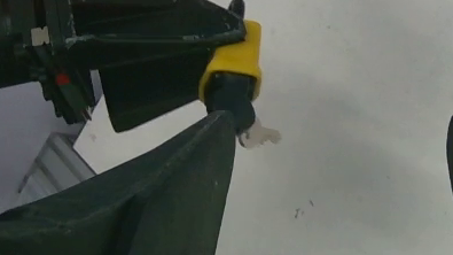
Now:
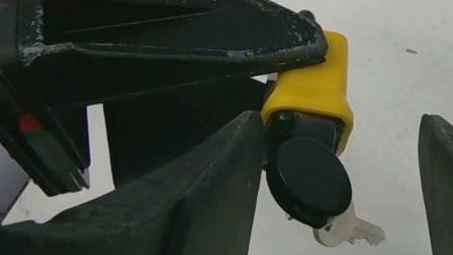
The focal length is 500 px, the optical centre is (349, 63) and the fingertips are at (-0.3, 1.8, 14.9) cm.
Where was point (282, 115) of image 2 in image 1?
[217, 74]
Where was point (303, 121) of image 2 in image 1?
[229, 78]
